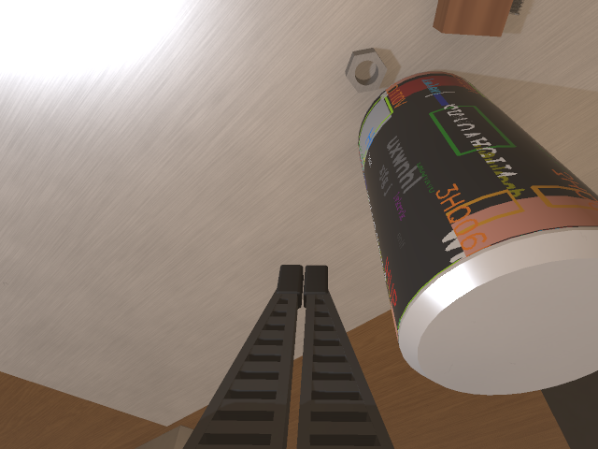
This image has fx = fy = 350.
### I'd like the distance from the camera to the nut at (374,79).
approx. 0.156 meters

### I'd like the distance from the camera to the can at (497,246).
approx. 0.069 meters

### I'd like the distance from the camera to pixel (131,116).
approx. 0.180 meters

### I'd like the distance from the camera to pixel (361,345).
approx. 1.717 meters

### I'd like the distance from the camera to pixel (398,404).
approx. 2.115 meters

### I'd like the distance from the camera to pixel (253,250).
approx. 0.234 meters

